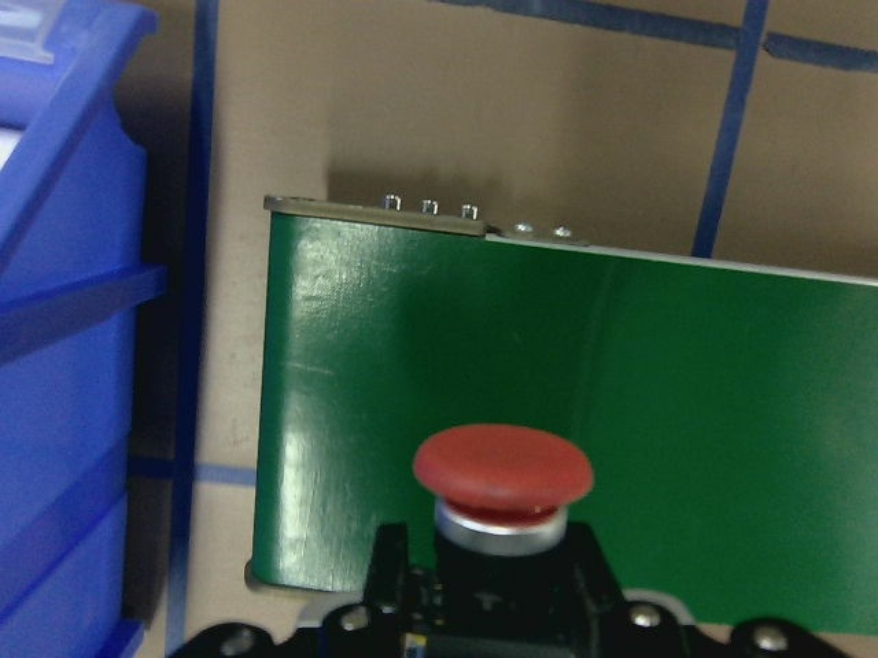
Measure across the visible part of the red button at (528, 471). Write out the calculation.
Real size ≈ 4.2 cm
Edge pixels: (414, 459), (593, 478)
Apparent size = √((593 − 414)² + (478 − 459)²) = 180 px
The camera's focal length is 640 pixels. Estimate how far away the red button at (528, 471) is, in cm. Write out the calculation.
Distance = focal length × real size / apparent size = 640 × 4.2 / 180 = 14.9 cm
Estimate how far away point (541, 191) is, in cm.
29.8
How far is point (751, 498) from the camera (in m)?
0.261
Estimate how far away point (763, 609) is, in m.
0.271
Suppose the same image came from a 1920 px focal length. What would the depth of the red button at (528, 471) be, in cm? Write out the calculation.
Distance = focal length × real size / apparent size = 1920 × 4.2 / 180 = 44.8 cm
